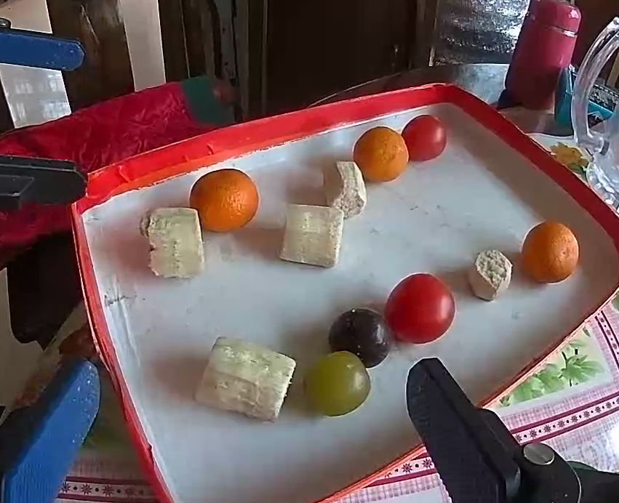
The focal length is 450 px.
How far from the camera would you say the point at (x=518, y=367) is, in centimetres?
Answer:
20.0 centimetres
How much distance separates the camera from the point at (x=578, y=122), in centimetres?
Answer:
29.0 centimetres
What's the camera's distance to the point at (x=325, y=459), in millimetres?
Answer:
167 millimetres
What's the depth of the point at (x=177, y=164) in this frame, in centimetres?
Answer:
25.8 centimetres
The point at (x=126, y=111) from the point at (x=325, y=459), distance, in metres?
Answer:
0.640 metres
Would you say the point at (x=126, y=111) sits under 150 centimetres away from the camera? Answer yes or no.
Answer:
yes
